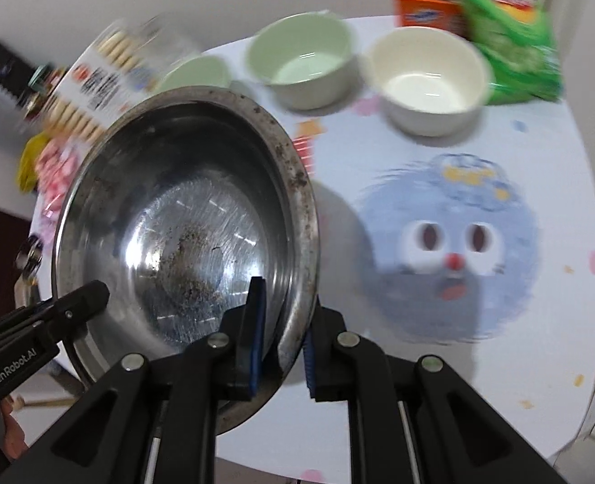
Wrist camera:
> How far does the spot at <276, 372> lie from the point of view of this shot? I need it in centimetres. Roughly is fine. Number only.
9
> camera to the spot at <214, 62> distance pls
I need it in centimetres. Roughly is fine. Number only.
26
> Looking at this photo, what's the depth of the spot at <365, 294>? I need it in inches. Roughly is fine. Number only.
9
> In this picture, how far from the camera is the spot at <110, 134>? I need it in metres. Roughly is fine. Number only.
0.13
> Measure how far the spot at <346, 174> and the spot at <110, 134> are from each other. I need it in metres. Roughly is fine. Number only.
0.19
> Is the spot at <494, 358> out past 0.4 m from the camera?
no
